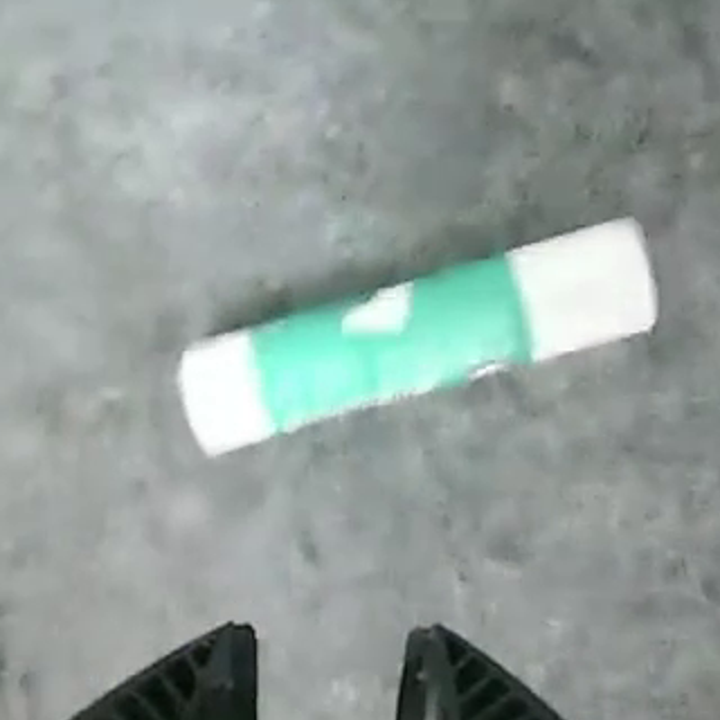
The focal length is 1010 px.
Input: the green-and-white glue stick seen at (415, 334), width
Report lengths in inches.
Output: Width-wise, the green-and-white glue stick seen at (415, 334) comes in at 0.7 inches.
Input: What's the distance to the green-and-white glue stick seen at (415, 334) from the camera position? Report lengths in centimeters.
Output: The range from the camera to the green-and-white glue stick seen at (415, 334) is 17.4 centimeters.
